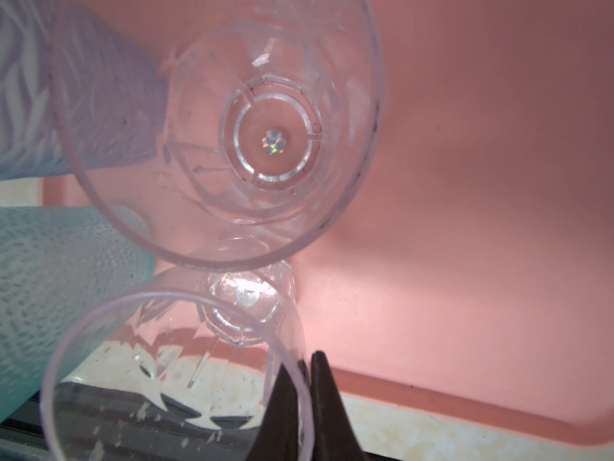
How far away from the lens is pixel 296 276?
0.537 feet

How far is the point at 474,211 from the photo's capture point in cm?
15.0

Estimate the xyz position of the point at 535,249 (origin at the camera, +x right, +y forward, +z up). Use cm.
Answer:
(13.3, 15.2, -1.0)

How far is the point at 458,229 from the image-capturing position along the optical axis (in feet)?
0.50

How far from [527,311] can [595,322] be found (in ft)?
0.13

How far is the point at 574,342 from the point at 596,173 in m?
0.10

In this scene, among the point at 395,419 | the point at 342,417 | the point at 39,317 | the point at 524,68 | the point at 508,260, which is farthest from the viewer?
the point at 395,419

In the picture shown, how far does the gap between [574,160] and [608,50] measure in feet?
0.17

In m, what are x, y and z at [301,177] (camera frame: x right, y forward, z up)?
(-0.003, 0.152, 0.030)

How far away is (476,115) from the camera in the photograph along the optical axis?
0.456 feet

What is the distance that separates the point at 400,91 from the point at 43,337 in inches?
7.34

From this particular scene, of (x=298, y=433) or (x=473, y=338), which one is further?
(x=473, y=338)

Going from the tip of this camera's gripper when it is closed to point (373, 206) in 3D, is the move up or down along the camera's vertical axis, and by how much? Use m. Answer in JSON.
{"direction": "up", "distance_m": 0.060}

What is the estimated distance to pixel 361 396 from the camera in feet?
0.56

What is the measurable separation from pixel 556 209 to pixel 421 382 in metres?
0.13

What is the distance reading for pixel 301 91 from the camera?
0.463 ft

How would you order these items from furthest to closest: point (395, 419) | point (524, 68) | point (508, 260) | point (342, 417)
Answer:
point (395, 419)
point (508, 260)
point (524, 68)
point (342, 417)

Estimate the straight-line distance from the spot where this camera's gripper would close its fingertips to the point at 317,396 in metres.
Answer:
0.02

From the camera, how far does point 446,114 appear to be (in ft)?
0.46

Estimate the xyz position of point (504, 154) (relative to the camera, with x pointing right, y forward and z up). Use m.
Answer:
(0.109, 0.142, 0.040)

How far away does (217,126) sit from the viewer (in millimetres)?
147

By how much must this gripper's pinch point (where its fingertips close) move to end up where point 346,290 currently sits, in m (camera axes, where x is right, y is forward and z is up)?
(0.027, 0.068, 0.012)

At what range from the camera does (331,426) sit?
0.06 m

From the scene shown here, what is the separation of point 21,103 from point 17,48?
0.043ft

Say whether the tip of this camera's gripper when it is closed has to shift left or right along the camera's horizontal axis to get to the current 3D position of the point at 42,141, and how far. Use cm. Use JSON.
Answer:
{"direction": "left", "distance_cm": 8.3}

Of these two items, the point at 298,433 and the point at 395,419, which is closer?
the point at 298,433

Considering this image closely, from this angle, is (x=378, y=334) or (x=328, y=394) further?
(x=378, y=334)
